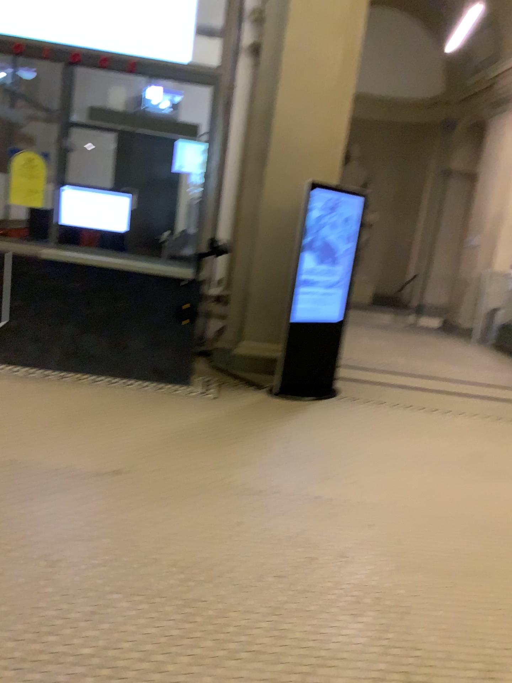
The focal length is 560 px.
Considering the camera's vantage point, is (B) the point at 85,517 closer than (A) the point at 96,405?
Yes

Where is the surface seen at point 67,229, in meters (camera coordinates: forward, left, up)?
(4.64, 1.55, 0.86)

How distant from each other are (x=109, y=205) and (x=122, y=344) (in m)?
1.16

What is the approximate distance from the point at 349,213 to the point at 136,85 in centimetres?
203

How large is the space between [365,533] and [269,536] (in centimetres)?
48

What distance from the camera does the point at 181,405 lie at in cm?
415

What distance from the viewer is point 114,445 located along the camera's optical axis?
3.31 metres

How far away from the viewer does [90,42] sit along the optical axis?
455 cm

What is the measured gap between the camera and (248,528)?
8.58 feet

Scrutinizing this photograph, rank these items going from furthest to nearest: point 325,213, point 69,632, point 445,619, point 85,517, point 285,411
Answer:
1. point 325,213
2. point 285,411
3. point 85,517
4. point 445,619
5. point 69,632

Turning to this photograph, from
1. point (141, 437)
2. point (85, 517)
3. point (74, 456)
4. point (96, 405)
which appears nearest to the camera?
point (85, 517)

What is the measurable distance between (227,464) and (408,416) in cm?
193

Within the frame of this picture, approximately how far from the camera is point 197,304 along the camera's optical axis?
4.64m

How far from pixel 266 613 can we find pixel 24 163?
3.78m

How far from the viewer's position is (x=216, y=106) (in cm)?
441

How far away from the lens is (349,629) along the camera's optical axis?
2039mm

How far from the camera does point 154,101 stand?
4637 millimetres

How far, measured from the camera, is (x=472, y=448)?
4.07 m

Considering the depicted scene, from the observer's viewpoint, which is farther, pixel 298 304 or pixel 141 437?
pixel 298 304

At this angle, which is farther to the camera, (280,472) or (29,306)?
(29,306)

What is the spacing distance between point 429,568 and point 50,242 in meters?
3.63

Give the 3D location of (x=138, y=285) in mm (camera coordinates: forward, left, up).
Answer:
(4605, 949, 395)

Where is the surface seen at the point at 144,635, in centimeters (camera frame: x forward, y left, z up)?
(187, 37, -100)
